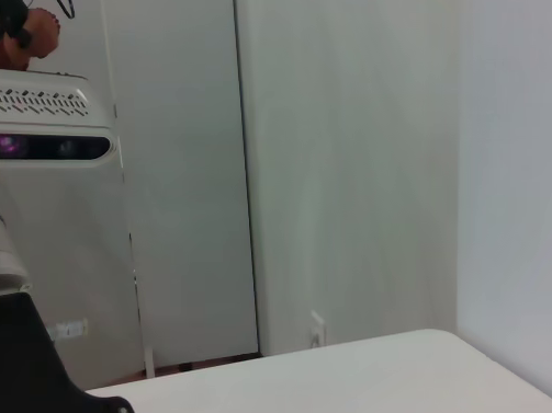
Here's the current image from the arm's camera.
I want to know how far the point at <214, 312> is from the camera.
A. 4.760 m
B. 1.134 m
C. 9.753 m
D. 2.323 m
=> D
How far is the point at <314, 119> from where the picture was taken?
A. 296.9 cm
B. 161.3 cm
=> B
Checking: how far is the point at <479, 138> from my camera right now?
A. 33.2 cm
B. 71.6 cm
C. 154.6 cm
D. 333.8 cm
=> B
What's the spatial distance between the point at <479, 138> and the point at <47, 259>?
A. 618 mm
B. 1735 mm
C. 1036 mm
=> B
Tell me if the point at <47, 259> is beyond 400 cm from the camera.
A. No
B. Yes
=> A
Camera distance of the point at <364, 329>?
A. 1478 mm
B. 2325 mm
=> A
